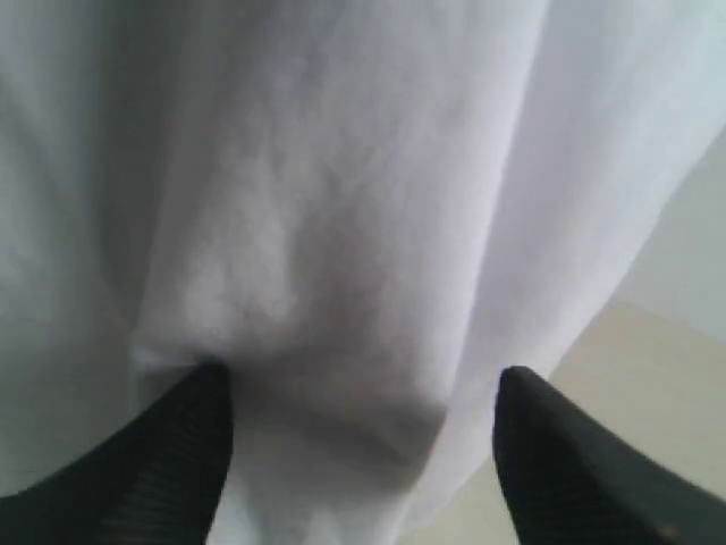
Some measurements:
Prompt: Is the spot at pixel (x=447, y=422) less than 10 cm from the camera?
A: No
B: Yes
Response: A

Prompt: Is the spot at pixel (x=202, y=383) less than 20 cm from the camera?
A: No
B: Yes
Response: B

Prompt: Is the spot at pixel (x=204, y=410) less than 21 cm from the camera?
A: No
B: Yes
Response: B

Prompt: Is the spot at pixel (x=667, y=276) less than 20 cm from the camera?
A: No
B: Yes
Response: A

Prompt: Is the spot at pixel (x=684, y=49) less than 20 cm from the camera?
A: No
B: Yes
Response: B

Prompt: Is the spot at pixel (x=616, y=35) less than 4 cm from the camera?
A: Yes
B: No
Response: B

